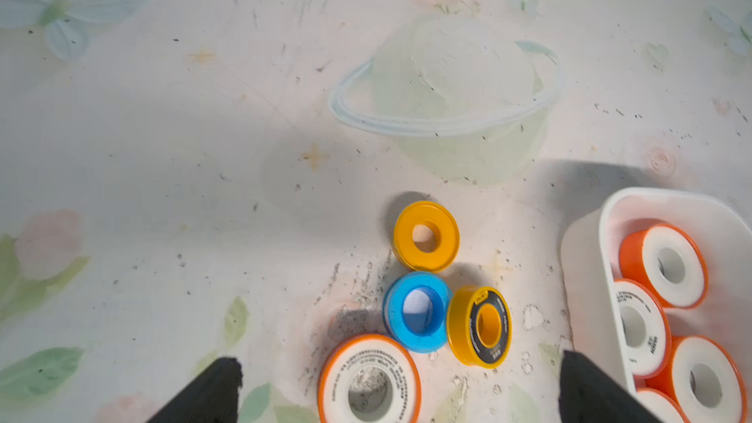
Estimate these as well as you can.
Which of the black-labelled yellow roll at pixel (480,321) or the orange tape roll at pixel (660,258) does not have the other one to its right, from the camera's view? the orange tape roll
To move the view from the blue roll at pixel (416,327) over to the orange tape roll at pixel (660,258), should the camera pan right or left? right
